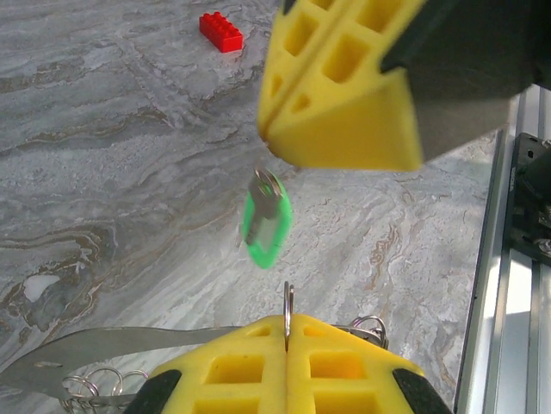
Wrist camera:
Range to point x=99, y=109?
Approx. 34.7 centimeters
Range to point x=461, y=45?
Approx. 6.8 centimeters
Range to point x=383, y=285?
Approx. 27.9 centimeters
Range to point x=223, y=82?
Approx. 41.0 centimeters
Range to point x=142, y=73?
Approx. 39.5 centimeters
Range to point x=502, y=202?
Approx. 36.5 centimeters
